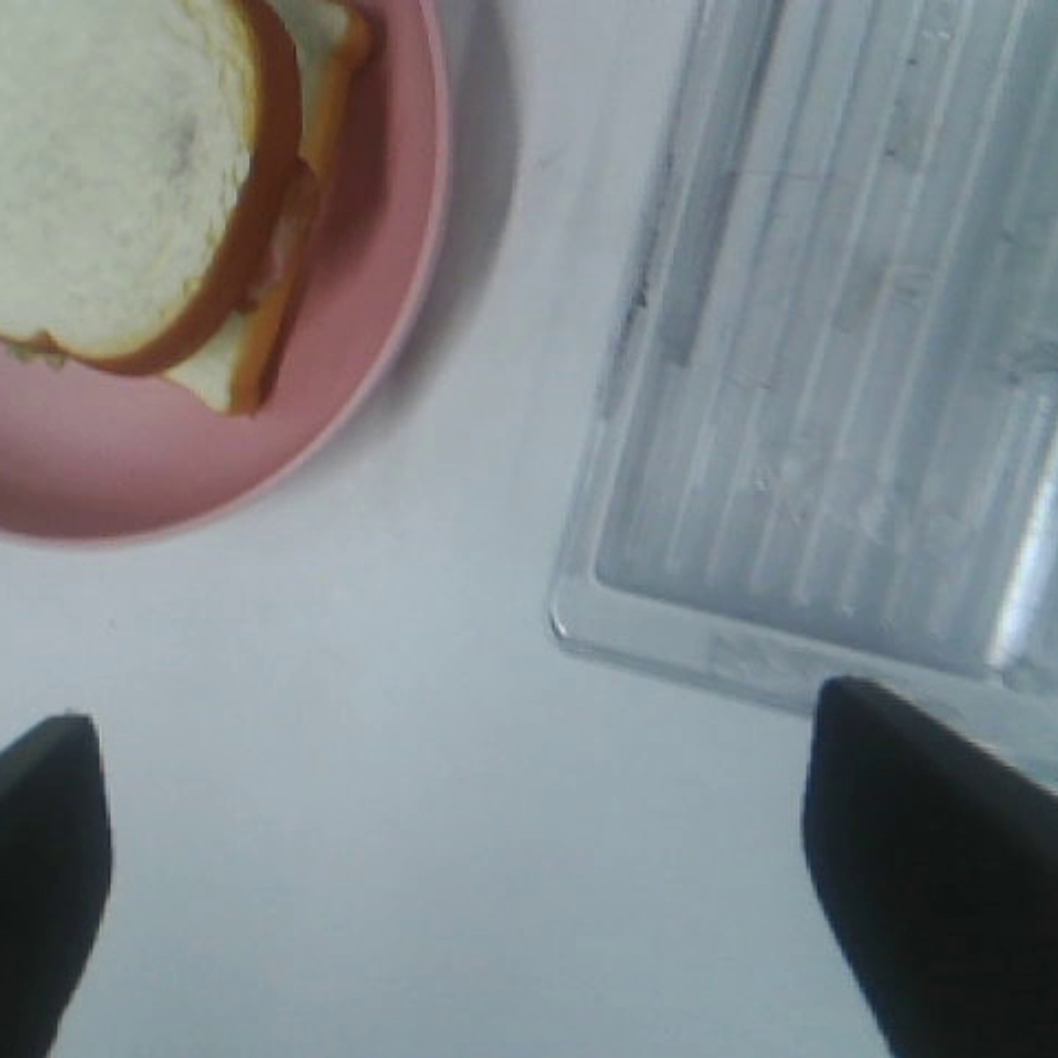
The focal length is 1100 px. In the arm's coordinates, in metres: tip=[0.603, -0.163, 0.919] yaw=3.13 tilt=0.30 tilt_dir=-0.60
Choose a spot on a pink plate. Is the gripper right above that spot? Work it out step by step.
Pink plate: pixel (34, 451)
Where the gripper would land: (591, 480)
Gap right in the picture ≈ -0.157 m
Gap up in the picture ≈ 0.002 m
Picture right, in the arm's axes = (cos(yaw), sin(yaw)) = (cos(3.13), sin(3.13)) = (-1.000, 0.012)
Picture up, in the arm's axes = (-sin(yaw), cos(yaw)) = (-0.012, -1.000)
Move = gap right × picture right + gap up × picture up = -0.157 × (-1.000, 0.012) + 0.002 × (-0.012, -1.000) = (0.157, -0.004) m
Goal = tip + move = (0.603, -0.163) + (0.157, -0.004) = (0.760, -0.167) m
Distance to move = √(0.157² + (-0.004)²) = 0.157 m
Lined up (within 0.02 m)? 0.157 ≥ 0.02, so no
